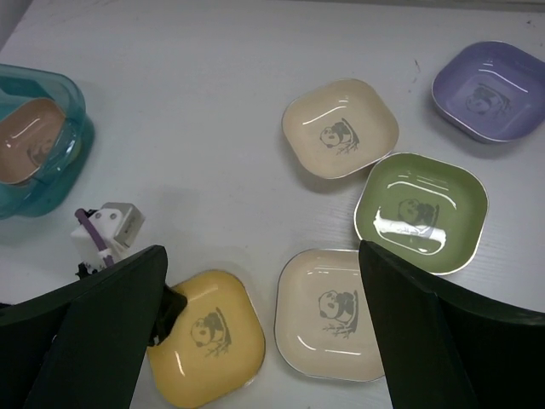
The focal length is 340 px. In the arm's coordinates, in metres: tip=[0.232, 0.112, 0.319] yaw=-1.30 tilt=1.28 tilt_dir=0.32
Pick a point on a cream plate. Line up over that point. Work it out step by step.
Cream plate: pixel (324, 334)
Going straight down, the gripper lands at: (313, 314)
Offset right in the picture ~ 0.012 m
Offset up in the picture ~ -0.024 m
Picture right, in the arm's axes = (cos(yaw), sin(yaw)) = (cos(-1.30), sin(-1.30)) = (0.267, -0.964)
Picture up, in the arm's axes = (-sin(yaw), cos(yaw)) = (0.964, 0.267)
Move = offset right * picture right + offset up * picture up = 0.012 * (0.267, -0.964) + (-0.024) * (0.964, 0.267) = (-0.020, -0.018) m
New position = tip + move = (0.232, 0.112) + (-0.020, -0.018) = (0.212, 0.094) m
Length of the move = sqrt((-0.020)**2 + (-0.018)**2) = 0.027 m
Lined up already (within 0.02 m)? 0.027 >= 0.02, so no
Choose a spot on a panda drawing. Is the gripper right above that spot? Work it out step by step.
Panda drawing: pixel (337, 307)
Going straight down, the gripper lands at: (313, 314)
Offset right in the picture ~ 0.030 m
Offset up in the picture ~ 0.007 m
Picture right, in the arm's axes = (cos(yaw), sin(yaw)) = (cos(-1.30), sin(-1.30)) = (0.267, -0.964)
Picture up, in the arm's axes = (-sin(yaw), cos(yaw)) = (0.964, 0.267)
Move = offset right * picture right + offset up * picture up = 0.030 * (0.267, -0.964) + 0.007 * (0.964, 0.267) = (0.015, -0.027) m
New position = tip + move = (0.232, 0.112) + (0.015, -0.027) = (0.247, 0.085) m
Length of the move = sqrt(0.015**2 + (-0.027)**2) = 0.031 m
Lined up (within 0.02 m)? 0.031 >= 0.02, so no
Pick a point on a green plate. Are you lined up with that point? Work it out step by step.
Green plate: pixel (422, 206)
Going straight down, the gripper lands at: (313, 314)
Offset right in the picture ~ 0.151 m
Offset up in the picture ~ 0.128 m
Picture right, in the arm's axes = (cos(yaw), sin(yaw)) = (cos(-1.30), sin(-1.30)) = (0.267, -0.964)
Picture up, in the arm's axes = (-sin(yaw), cos(yaw)) = (0.964, 0.267)
Move = offset right * picture right + offset up * picture up = 0.151 * (0.267, -0.964) + 0.128 * (0.964, 0.267) = (0.164, -0.111) m
New position = tip + move = (0.232, 0.112) + (0.164, -0.111) = (0.396, 0.001) m
Length of the move = sqrt(0.164**2 + (-0.111)**2) = 0.198 m
Lined up (within 0.02 m)? 0.198 >= 0.02, so no
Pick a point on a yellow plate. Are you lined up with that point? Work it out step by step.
Yellow plate: pixel (213, 351)
Going straight down, the gripper lands at: (313, 314)
Offset right in the picture ~ -0.126 m
Offset up in the picture ~ -0.042 m
Picture right, in the arm's axes = (cos(yaw), sin(yaw)) = (cos(-1.30), sin(-1.30)) = (0.267, -0.964)
Picture up, in the arm's axes = (-sin(yaw), cos(yaw)) = (0.964, 0.267)
Move = offset right * picture right + offset up * picture up = -0.126 * (0.267, -0.964) + (-0.042) * (0.964, 0.267) = (-0.074, 0.110) m
New position = tip + move = (0.232, 0.112) + (-0.074, 0.110) = (0.158, 0.222) m
Length of the move = sqrt((-0.074)**2 + 0.110**2) = 0.133 m
Lined up (within 0.02 m)? 0.133 >= 0.02, so no
